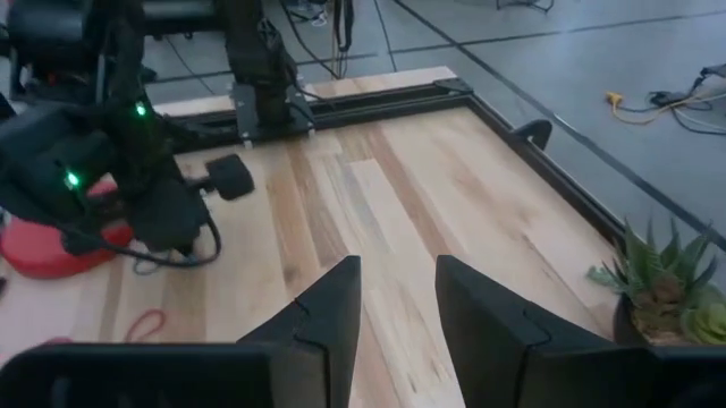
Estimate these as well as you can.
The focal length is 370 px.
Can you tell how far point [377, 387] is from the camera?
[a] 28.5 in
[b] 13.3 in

b

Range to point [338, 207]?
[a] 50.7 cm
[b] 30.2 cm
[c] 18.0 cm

a

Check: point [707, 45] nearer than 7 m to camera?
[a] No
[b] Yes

b

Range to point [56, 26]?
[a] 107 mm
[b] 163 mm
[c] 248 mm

c

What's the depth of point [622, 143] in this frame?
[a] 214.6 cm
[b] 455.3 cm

a

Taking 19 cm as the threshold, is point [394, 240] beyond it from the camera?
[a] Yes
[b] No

a

